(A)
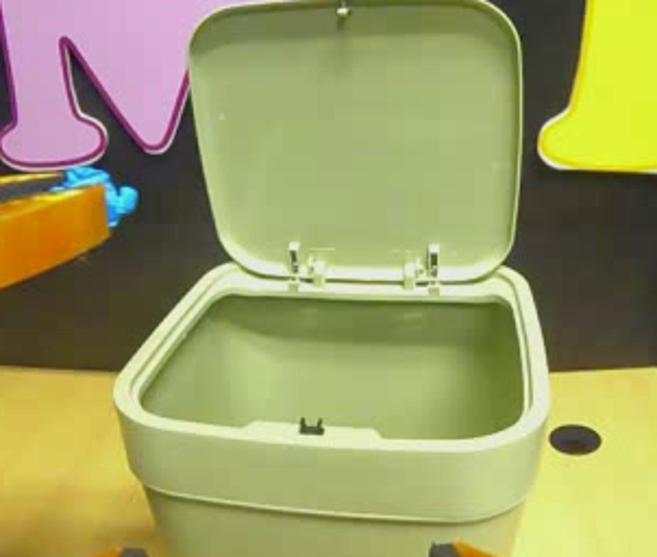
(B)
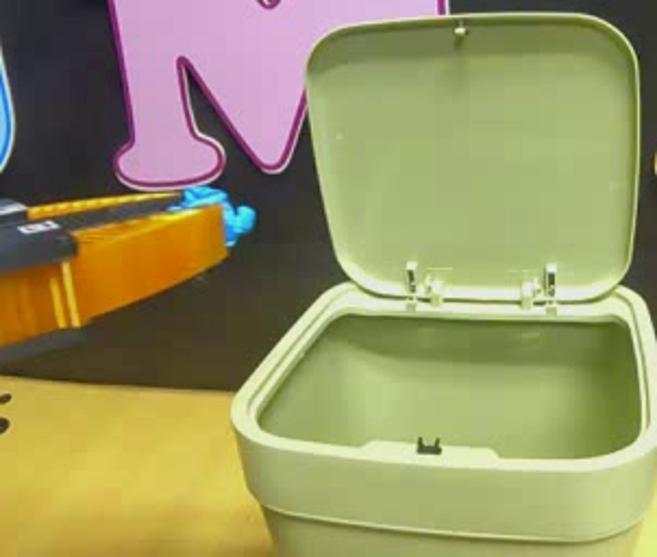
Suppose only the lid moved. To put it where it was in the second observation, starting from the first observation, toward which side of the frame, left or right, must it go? right
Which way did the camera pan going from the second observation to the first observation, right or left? right
